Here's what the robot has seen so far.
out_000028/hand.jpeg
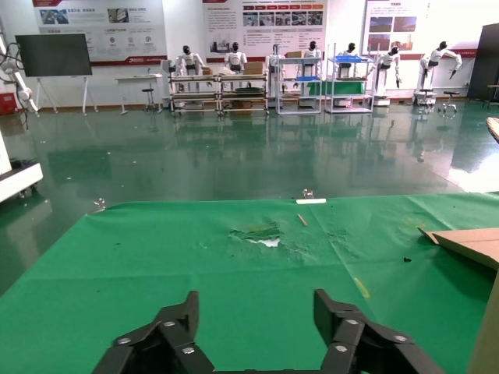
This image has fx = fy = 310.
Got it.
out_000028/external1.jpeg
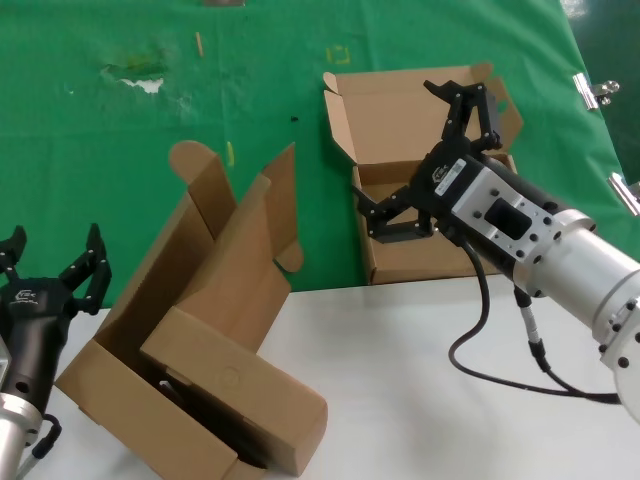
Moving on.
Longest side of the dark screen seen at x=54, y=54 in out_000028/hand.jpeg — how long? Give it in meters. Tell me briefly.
I'd guess 1.09 meters.
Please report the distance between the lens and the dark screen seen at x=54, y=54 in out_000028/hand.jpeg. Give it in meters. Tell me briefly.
That's 5.15 meters.
